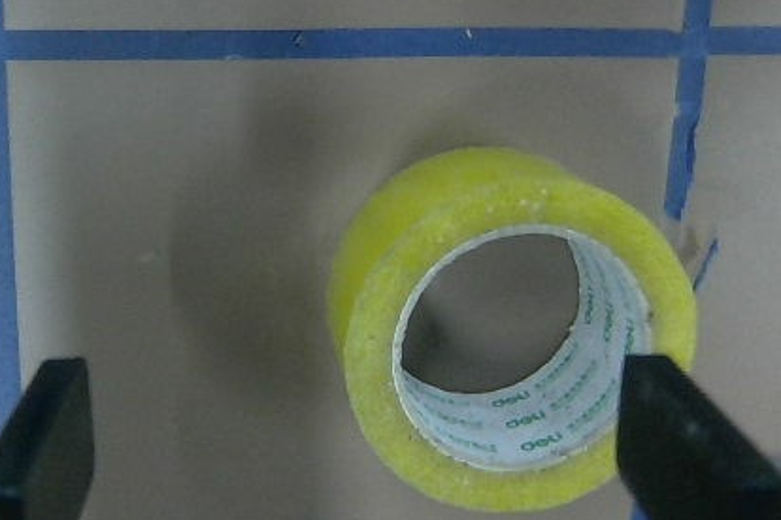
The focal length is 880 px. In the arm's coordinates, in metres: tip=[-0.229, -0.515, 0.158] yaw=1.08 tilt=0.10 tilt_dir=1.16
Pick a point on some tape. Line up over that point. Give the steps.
Tape: at (523, 447)
Where the gripper would land: (288, 194)
Gap right in the image ≈ 0.072 m
Gap up in the image ≈ -0.078 m
Image right, in the arm's axes = (cos(yaw), sin(yaw)) = (cos(1.08), sin(1.08)) = (0.471, 0.882)
Image up, in the arm's axes = (-sin(yaw), cos(yaw)) = (-0.882, 0.471)
Move = gap right * image right + gap up * image up = 0.072 * (0.471, 0.882) + (-0.078) * (-0.882, 0.471) = (0.103, 0.027) m
Goal = tip + move = (-0.229, -0.515) + (0.103, 0.027) = (-0.126, -0.488) m
Distance to move = sqrt(0.103^2 + 0.027^2) = 0.106 m
Lined up before moving (within 0.02 m)? 0.106 >= 0.02, so no
